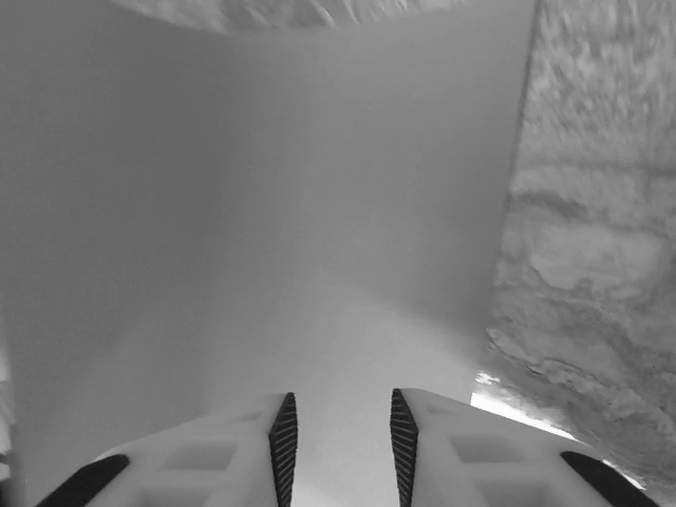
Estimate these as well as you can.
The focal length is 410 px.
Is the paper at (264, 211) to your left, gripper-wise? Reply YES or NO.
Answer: YES.
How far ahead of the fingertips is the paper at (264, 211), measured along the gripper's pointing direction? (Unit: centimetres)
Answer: Roughly 6.6 cm.
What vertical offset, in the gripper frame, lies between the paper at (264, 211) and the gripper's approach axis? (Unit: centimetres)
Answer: Up: 2.4 cm.
